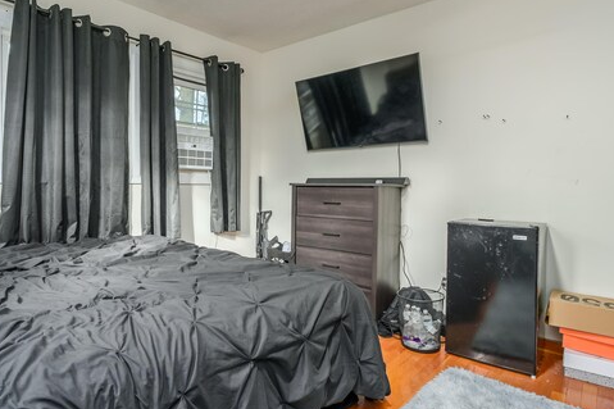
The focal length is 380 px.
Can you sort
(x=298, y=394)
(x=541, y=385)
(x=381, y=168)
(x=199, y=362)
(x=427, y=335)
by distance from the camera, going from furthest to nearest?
1. (x=381, y=168)
2. (x=427, y=335)
3. (x=541, y=385)
4. (x=298, y=394)
5. (x=199, y=362)

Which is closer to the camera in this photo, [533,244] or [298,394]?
[298,394]

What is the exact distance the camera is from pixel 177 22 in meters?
3.25

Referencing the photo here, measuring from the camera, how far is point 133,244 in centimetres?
227

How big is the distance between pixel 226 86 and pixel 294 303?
267cm

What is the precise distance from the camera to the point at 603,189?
247 cm

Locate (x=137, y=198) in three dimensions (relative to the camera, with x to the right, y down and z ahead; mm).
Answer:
(-1377, -52, 2978)

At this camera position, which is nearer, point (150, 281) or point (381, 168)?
point (150, 281)

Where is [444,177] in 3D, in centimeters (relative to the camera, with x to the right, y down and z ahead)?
(103, -21, 302)

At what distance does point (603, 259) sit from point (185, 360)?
2.52 metres

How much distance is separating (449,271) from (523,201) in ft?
2.31

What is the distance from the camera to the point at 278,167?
3.99 metres

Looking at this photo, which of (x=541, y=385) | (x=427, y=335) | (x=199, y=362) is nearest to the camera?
(x=199, y=362)

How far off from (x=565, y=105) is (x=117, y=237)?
3.07 m

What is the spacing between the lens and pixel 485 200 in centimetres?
286

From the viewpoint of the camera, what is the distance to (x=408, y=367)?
7.79ft

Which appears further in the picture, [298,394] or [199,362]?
[298,394]

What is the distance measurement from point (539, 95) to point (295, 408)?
2454 mm

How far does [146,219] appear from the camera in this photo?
9.55 feet

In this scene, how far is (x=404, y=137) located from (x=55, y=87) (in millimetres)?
2542

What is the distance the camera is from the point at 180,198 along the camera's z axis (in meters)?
3.30

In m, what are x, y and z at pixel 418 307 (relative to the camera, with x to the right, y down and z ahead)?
(0.76, 0.71, 2.76)

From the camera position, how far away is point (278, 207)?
3989 millimetres
